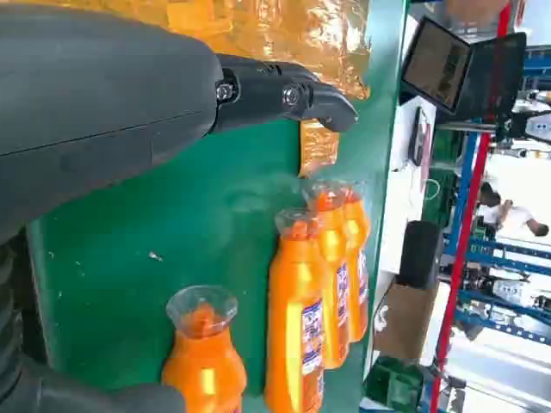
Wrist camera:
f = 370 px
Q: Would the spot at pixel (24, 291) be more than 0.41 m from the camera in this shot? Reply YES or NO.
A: NO
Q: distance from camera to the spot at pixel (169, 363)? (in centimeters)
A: Approximately 33.4 cm.
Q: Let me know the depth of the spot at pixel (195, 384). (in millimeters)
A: Approximately 316 mm.
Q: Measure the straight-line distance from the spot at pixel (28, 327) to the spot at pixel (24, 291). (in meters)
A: About 0.027 m.
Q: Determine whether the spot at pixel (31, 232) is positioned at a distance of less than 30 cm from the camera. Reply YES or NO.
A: YES
